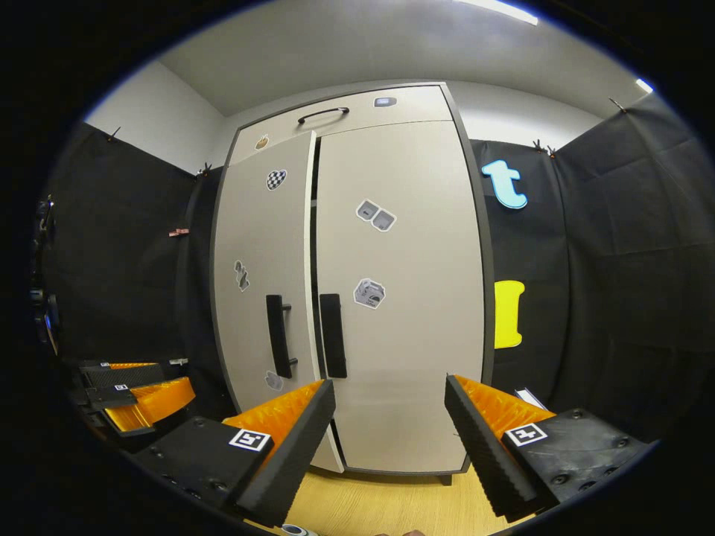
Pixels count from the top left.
<question>which one closer to camera, the surface at [461, 334] or the surface at [543, 416]?</question>
<answer>When the surface at [461, 334] and the surface at [543, 416] are compared by distance to the camera, the closer is the surface at [543, 416].</answer>
<question>which one closer to camera, the surface at [395, 246] or the surface at [485, 184]?</question>
<answer>When the surface at [395, 246] and the surface at [485, 184] are compared by distance to the camera, the closer is the surface at [395, 246].</answer>
<question>which one closer to camera, the surface at [484, 396] or the surface at [486, 282]?</question>
<answer>When the surface at [484, 396] and the surface at [486, 282] are compared by distance to the camera, the closer is the surface at [484, 396].</answer>
<question>What is the distance between the camera and the surface at [395, 418]?</question>
<answer>The surface at [395, 418] sits 32.1 centimetres from the camera.</answer>
<question>Roughly how far is the surface at [484, 396] from the surface at [395, 246] in the actual scene?</question>
<answer>The distance from the surface at [484, 396] to the surface at [395, 246] is 26.7 centimetres.</answer>
